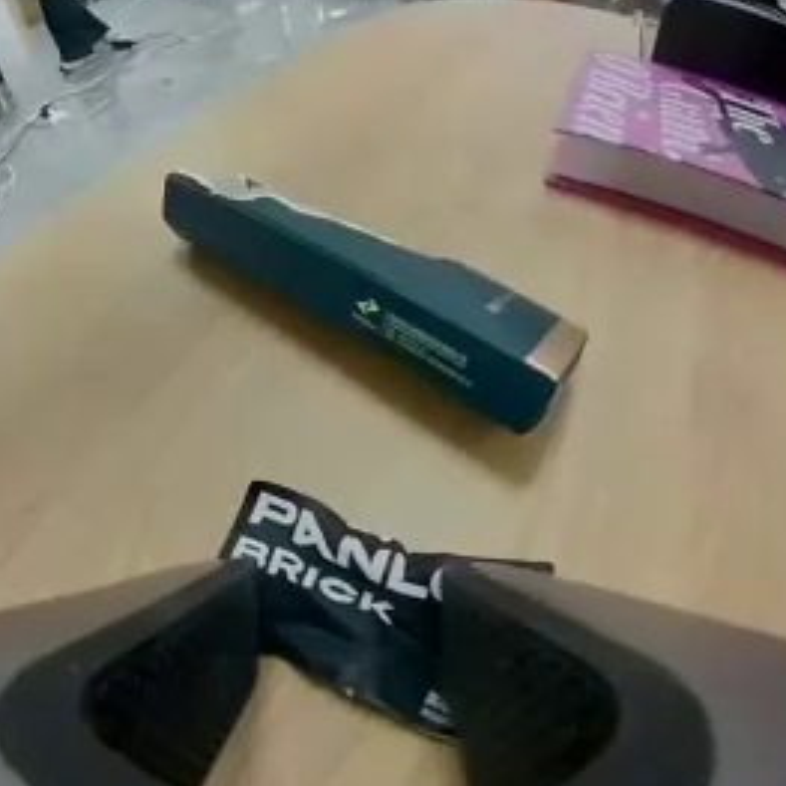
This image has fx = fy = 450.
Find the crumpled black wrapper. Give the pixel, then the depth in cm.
[321, 557], 11.9cm
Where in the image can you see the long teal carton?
[372, 291]
